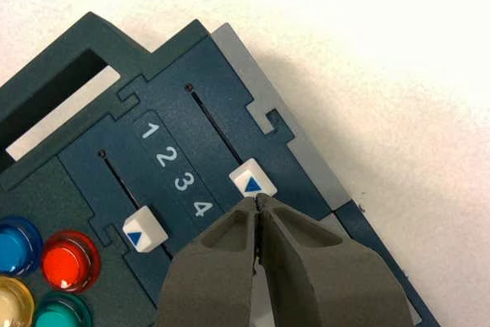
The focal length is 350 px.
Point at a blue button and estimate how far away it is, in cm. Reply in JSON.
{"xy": [14, 241], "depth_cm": 17.8}
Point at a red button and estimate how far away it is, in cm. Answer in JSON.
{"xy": [70, 252], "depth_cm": 17.3}
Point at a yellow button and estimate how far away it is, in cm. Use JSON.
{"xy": [6, 304], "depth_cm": 18.2}
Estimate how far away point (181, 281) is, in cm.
7.3
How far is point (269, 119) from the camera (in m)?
0.16
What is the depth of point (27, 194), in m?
0.18
